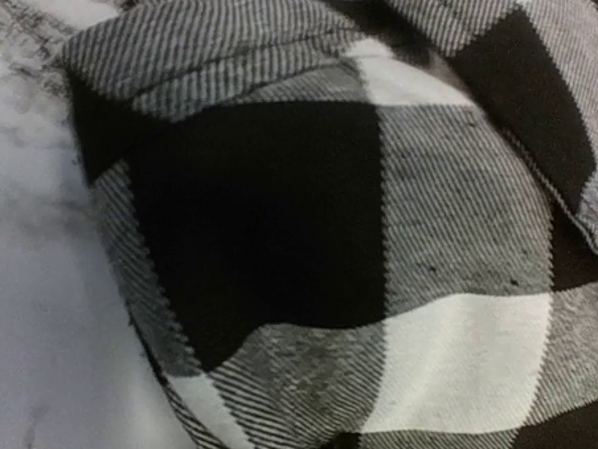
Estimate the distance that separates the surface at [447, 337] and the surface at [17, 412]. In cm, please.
9.5 centimeters
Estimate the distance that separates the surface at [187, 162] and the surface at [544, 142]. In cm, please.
6.9 centimeters
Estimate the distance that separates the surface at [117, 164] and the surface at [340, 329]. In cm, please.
5.0 centimeters
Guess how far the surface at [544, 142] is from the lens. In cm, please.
7.9 centimeters
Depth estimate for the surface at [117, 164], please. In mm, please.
75 millimeters
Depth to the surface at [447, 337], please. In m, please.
0.084 meters
